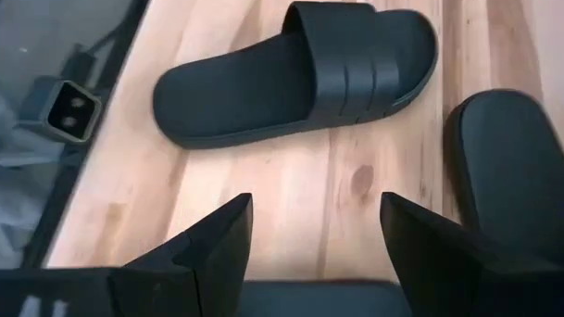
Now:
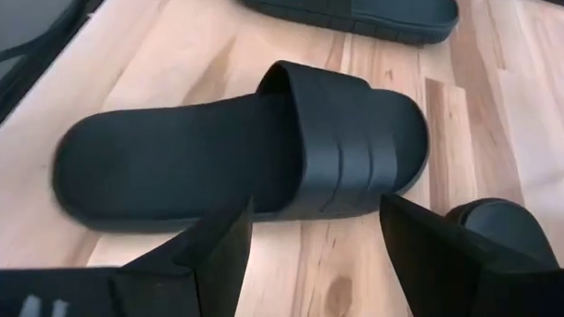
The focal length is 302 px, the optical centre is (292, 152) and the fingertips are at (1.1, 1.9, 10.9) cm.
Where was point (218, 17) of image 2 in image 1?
out of view
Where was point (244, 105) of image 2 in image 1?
[275, 43]
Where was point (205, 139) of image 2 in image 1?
[248, 74]
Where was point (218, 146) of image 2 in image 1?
[258, 78]
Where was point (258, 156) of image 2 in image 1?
[288, 81]
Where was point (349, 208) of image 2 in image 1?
[363, 111]
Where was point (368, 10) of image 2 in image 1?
out of view
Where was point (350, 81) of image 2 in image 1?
[355, 7]
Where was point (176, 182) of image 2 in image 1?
[232, 107]
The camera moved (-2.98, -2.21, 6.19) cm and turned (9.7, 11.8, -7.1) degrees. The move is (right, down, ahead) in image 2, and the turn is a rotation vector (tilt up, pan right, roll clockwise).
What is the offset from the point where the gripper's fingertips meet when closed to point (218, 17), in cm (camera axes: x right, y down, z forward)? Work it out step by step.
Match in image 1: out of view, so can't triangulate
Estimated depth ≈ 29.7 cm
Right of the camera = (x − centre x) × depth ÷ focal length = (218 − 292) × 29.7 ÷ 302 = -7.3 cm
Down from the camera = (y − centre y) × depth ÷ focal length = (17 − 152) × 29.7 ÷ 302 = -13.3 cm
Offset = (right, down, depth) − fingertips = (-7.3, -13.3, 29.7) − (1.1, 1.9, 10.9) = (-8.4, -15.2, 18.8) cm
Is that point where the fingertips would close? no
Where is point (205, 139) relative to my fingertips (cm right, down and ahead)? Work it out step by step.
Match in image 1: (248, 74)
Lens distortion: small
Without the rotation = (248, 74) rotated by (-9.7, -11.8, 7.1) degrees = (191, 116)
Parallax in y = 116 − 139 = -23 px
Pixels from centre = 116 − 152 = -36 px
Depth = (focal length × move down − pixels from centre × move ahead) ÷ parallax = (302 × (-2.21) − (-36) × 6.19) ÷ (-23) = (-667.42 − (-222.84)) ÷ (-23) = -444.58 ÷ (-23) = 19.3 cm
Right of the camera = (x − centre x) × depth ÷ focal length = (205 − 292) × 19.3 ÷ 302 = -5.6 cm
Down from the camera = (y − centre y) × depth ÷ focal length = (139 − 152) × 19.3 ÷ 302 = -0.8 cm
Offset = (right, down, depth) − fingertips = (-5.6, -0.8, 19.3) − (1.1, 1.9, 10.9) = (-6.7, -2.7, 8.4) cm
Is that point where the fingertips would close? no
